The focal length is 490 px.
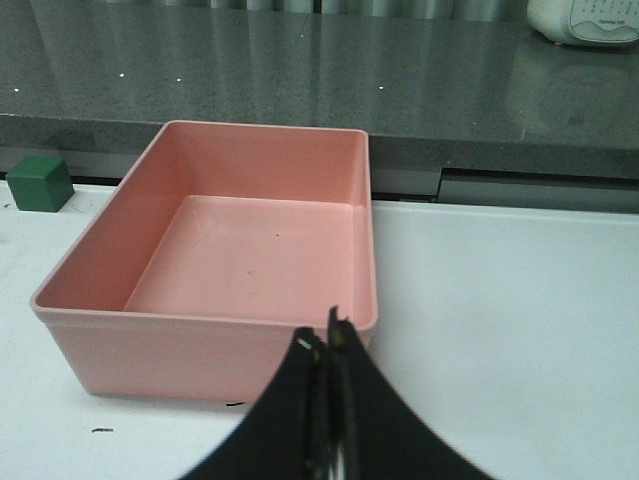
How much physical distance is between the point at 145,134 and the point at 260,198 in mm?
160

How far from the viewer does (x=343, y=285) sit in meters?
0.51

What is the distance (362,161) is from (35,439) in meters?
0.40

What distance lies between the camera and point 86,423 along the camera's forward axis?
378 millimetres

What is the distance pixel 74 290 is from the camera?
388 mm

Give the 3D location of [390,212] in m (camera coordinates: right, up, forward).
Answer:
(0.094, 0.020, 0.621)

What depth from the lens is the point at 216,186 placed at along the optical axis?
2.057 feet

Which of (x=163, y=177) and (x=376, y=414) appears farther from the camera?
(x=163, y=177)

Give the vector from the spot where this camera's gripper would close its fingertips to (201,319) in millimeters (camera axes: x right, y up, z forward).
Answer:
(-80, -29, 213)

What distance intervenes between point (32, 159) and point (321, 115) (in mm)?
362

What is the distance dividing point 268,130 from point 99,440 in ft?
1.18

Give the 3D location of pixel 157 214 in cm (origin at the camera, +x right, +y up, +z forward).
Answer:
(-17.5, 1.5, 54.4)

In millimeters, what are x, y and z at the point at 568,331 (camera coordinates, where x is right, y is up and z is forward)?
(238, -97, 468)

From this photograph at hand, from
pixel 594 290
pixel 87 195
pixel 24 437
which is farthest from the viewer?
pixel 87 195

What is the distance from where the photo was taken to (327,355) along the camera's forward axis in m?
0.10

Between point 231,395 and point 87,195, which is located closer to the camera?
point 231,395

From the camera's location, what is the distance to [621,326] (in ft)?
1.56

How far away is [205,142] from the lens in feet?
1.94

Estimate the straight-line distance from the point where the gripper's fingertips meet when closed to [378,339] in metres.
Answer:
0.35

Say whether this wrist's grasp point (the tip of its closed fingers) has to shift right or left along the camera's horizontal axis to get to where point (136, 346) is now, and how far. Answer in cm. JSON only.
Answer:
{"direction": "left", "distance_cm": 13.1}

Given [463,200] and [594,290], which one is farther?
[463,200]

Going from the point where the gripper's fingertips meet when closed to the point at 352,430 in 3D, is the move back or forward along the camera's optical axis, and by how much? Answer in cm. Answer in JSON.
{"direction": "back", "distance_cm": 4.3}

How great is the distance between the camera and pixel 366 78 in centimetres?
76.0

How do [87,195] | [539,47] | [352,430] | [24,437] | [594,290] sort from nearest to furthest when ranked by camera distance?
[352,430] < [24,437] < [594,290] < [87,195] < [539,47]

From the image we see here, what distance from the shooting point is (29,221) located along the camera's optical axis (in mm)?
586

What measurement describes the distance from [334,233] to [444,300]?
15.1cm

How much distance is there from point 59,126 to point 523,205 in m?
0.59
